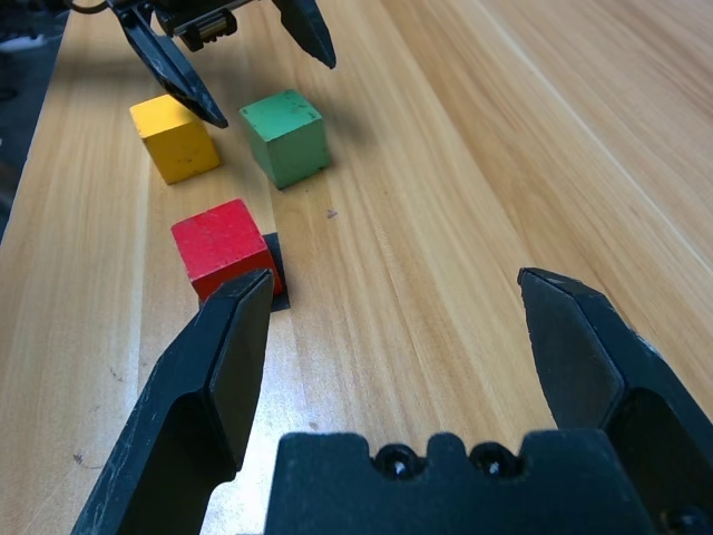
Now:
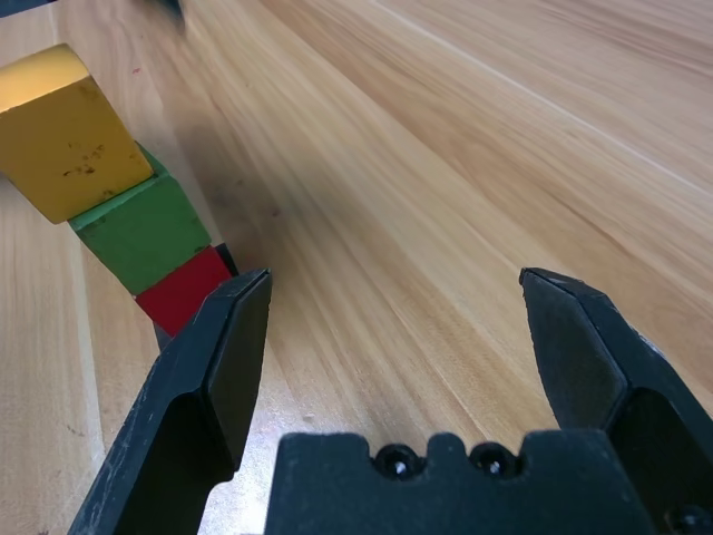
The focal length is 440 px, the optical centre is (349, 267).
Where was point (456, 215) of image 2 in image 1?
[497, 266]
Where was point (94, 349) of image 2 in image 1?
[143, 303]
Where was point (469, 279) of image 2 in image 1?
[491, 335]
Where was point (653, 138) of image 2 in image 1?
out of view
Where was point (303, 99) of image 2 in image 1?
[383, 99]
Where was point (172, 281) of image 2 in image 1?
[225, 271]
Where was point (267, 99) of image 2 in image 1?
[348, 90]
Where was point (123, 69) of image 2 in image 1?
hidden
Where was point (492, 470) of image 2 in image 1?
on the gripper
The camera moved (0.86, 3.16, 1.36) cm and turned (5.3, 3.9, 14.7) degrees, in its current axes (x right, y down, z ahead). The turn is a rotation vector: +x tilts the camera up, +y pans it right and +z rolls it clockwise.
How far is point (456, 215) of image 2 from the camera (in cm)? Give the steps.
Match in image 1: (497, 266)
Lens distortion: small
With the camera's turn undone = (497, 266) rotated by (-5.3, -3.9, -14.7) degrees = (465, 273)
Parallax in y = 273 - 215 = 58 px
Pixels from centre = 273 - 267 = 6 px
Depth = (focal length * move down - pixels from centre * move ahead) / parallax = (440 * 3.16 - 6 * 1.36) / 58 = (1390.4 - 8.16) / 58 = 1382.24 / 58 = 23.8 cm
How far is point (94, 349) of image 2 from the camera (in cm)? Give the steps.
Match in image 1: (143, 303)
Lens distortion: small
With the camera's turn undone = (143, 303) rotated by (-5.3, -3.9, -14.7) degrees = (124, 404)
Parallax in y = 404 - 349 = 55 px
Pixels from centre = 404 - 267 = 137 px
Depth = (focal length * move down - pixels from centre * move ahead) / parallax = (440 * 3.16 - 137 * 1.36) / 55 = (1390.4 - 186.32) / 55 = 1204.08 / 55 = 21.9 cm
